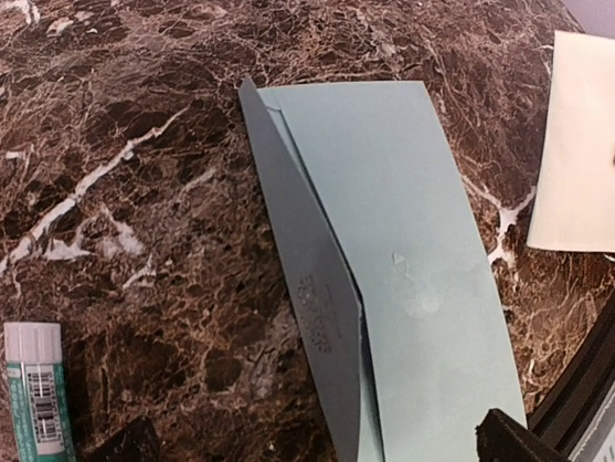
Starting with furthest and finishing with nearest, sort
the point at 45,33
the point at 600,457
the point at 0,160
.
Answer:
1. the point at 600,457
2. the point at 45,33
3. the point at 0,160

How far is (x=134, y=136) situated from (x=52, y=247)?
62 mm

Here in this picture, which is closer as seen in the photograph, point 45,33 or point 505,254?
point 45,33

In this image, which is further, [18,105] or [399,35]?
[399,35]

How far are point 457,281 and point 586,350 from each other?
0.141 m

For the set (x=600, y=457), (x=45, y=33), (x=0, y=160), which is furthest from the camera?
(x=600, y=457)

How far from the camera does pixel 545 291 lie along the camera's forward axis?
8.39 inches

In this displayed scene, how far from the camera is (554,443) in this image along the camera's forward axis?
0.606 ft

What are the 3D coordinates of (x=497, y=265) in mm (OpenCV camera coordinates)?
(112, 20, 204)

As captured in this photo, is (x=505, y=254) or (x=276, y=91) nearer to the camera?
(x=276, y=91)

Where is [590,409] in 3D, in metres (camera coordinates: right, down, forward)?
(0.207, 0.130, 0.202)

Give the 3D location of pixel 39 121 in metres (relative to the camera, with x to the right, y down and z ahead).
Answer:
(-0.128, -0.053, 0.145)

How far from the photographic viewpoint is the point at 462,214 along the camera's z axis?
202mm

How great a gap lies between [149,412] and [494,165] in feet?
0.783

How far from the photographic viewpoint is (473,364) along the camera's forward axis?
0.586 feet

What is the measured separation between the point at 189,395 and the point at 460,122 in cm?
22.0

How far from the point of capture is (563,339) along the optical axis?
0.685 feet

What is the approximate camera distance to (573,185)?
0.574 feet

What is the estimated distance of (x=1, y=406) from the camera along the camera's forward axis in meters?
0.108

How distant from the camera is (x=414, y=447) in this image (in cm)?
15.6

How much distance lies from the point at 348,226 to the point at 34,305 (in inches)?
5.64

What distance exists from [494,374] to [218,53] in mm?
230

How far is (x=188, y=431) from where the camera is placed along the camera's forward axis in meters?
0.132
